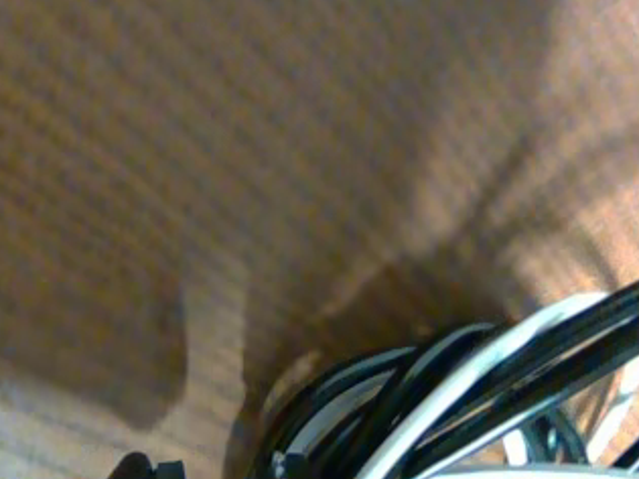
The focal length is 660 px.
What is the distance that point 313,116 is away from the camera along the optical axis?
97mm

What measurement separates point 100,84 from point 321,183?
3.7cm

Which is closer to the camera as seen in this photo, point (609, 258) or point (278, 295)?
point (278, 295)

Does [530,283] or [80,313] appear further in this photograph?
[530,283]

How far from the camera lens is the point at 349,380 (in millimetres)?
113

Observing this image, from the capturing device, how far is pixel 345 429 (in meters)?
0.111

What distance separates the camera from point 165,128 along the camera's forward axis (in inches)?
3.39

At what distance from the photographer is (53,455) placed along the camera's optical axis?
0.094m

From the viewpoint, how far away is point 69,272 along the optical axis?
0.086m

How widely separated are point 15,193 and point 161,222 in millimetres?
20

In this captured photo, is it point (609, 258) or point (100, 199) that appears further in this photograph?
point (609, 258)

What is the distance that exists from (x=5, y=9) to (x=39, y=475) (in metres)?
0.067

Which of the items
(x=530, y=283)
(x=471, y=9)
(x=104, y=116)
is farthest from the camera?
(x=530, y=283)

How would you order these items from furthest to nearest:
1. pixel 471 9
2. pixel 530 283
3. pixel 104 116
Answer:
pixel 530 283, pixel 471 9, pixel 104 116

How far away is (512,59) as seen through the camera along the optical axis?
0.363 feet

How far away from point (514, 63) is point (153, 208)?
2.45 inches

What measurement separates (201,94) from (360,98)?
0.025 meters

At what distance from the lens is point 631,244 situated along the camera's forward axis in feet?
0.470

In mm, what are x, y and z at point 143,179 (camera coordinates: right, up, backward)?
(-24, 8, -87)

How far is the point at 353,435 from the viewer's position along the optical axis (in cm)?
10.9

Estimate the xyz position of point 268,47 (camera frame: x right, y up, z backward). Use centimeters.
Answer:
(-0.7, 2.6, -8.9)

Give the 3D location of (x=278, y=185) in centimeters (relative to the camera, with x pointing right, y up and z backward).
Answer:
(-0.6, 0.8, -9.8)

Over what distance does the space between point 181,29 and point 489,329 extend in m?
0.075
